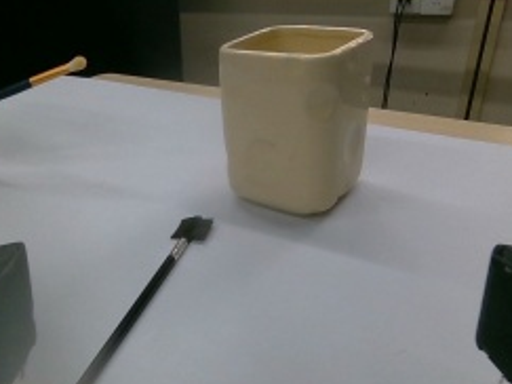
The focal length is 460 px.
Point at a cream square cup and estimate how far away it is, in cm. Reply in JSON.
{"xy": [296, 68], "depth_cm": 26.0}
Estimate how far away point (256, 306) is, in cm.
24.9
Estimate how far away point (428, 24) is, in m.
1.35
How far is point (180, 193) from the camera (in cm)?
36.4
